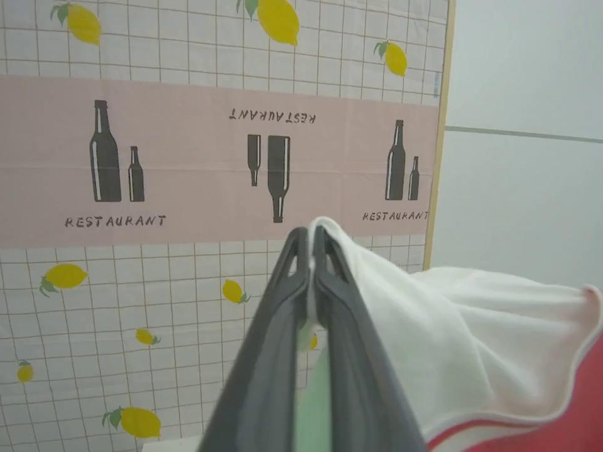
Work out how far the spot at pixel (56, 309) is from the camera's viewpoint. 58.5cm.
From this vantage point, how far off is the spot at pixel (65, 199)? 54.5cm.
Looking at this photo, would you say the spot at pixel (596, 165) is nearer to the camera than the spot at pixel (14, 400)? No.
